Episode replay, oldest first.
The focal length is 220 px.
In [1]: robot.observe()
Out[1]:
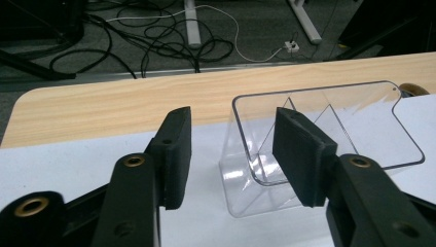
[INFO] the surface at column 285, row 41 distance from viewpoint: 1340 millimeters
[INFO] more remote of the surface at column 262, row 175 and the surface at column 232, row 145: The surface at column 262, row 175
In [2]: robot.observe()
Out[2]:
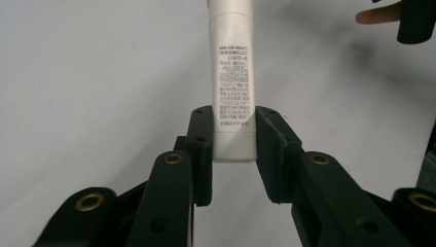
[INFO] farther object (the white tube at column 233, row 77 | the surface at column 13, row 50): The surface at column 13, row 50
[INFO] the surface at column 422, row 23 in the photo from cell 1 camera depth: 1011 millimeters
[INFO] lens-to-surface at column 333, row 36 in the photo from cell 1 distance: 1388 millimeters
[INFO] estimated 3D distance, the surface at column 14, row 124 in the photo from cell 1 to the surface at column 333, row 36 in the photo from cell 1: 1581 millimeters
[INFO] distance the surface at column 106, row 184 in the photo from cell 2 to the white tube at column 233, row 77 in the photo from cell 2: 109 millimeters
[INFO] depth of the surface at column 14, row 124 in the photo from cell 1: 257 millimeters
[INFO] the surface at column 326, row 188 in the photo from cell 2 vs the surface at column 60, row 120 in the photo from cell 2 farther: The surface at column 60, row 120 in the photo from cell 2
